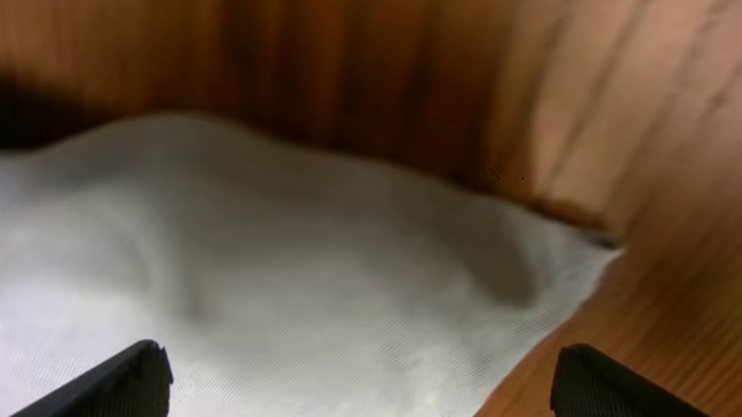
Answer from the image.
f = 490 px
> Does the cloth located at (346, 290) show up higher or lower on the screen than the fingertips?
The cloth located at (346, 290) is higher in the image.
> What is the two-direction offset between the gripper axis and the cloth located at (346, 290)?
Adjust 0.003 meters left and 0.004 meters up.
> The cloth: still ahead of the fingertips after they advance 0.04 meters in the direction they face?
No.
